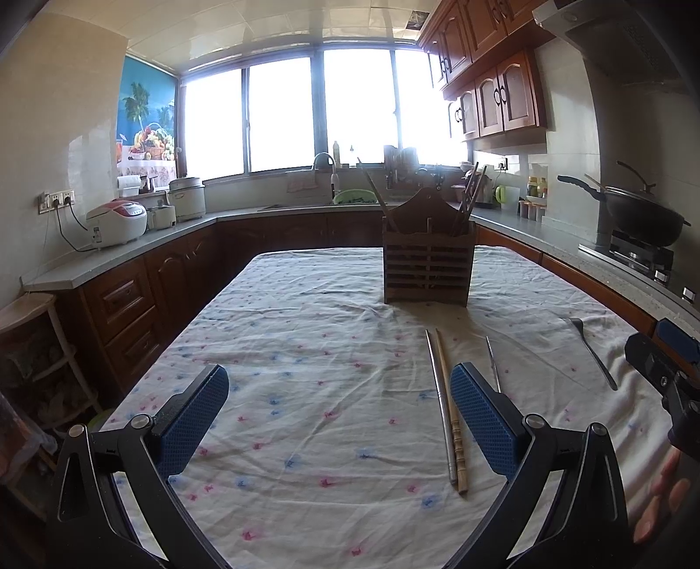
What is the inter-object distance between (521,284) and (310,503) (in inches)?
21.50

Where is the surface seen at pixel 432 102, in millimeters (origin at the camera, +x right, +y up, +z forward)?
(830, 1597, 1830)

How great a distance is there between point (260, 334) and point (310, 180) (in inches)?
72.67

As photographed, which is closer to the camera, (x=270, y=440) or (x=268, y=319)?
(x=270, y=440)

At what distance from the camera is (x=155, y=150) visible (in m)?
1.652

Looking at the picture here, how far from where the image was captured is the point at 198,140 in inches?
79.76

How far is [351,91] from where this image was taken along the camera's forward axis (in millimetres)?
1872

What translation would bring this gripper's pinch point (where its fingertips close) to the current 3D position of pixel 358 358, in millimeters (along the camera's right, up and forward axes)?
(25, -46, 172)

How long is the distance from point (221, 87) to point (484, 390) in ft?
9.244

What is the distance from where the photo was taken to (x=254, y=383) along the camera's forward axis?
0.862 feet

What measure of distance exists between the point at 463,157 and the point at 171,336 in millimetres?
2500

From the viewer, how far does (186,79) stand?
170.8cm

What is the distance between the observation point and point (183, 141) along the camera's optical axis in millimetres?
1978

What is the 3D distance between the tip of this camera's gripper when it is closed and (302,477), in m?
0.113

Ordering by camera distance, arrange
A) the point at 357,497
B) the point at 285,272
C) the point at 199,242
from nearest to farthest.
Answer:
1. the point at 357,497
2. the point at 285,272
3. the point at 199,242

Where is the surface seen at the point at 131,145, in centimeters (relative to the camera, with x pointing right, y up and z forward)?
(-151.4, 104.5, 135.5)

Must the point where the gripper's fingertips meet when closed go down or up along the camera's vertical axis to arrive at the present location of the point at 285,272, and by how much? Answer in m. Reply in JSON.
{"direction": "up", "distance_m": 0.069}

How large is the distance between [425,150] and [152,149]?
230.6cm

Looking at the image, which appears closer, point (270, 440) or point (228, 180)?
point (270, 440)

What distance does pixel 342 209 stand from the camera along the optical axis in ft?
4.997

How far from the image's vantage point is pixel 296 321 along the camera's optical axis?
15.36 inches

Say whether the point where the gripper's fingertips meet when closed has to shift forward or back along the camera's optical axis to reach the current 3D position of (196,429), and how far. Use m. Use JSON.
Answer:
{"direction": "back", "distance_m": 0.056}

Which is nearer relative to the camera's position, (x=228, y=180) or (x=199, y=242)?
(x=199, y=242)

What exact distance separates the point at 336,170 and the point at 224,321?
1.808m

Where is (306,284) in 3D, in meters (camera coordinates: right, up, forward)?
(-0.060, 0.005, 0.525)

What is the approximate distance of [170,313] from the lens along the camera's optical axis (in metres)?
1.108

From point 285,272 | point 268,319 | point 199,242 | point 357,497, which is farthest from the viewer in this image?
point 199,242
